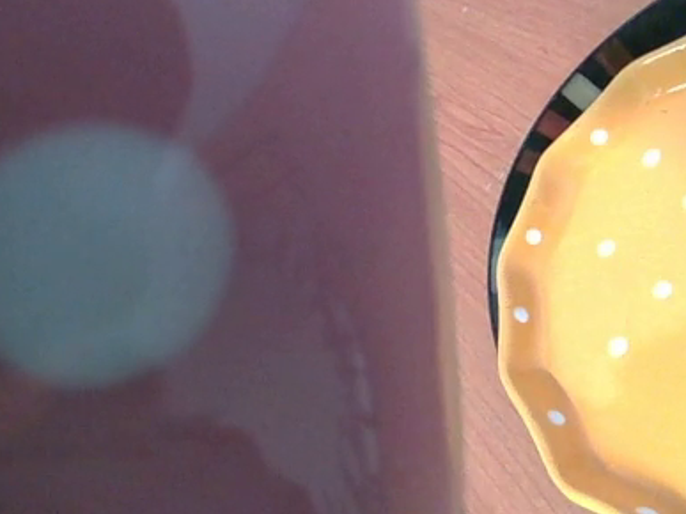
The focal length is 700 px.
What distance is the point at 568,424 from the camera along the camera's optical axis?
278 millimetres

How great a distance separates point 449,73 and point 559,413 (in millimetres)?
241

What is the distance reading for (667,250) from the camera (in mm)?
275

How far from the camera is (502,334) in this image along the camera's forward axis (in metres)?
0.302

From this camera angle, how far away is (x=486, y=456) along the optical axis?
0.347 m

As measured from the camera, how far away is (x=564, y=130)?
32.6cm

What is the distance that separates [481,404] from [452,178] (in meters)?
0.134

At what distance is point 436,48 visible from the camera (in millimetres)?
461

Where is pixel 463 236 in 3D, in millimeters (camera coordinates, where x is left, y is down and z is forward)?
(-67, -12, 397)

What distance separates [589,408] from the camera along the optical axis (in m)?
0.279

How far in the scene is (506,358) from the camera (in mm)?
298

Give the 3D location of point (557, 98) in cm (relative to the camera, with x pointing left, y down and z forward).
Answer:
(-10.1, -7.6, 33.5)

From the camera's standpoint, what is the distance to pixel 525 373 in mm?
296

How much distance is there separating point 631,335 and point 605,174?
7.1 centimetres

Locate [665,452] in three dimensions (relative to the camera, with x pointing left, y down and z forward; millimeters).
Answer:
(-110, 67, 252)
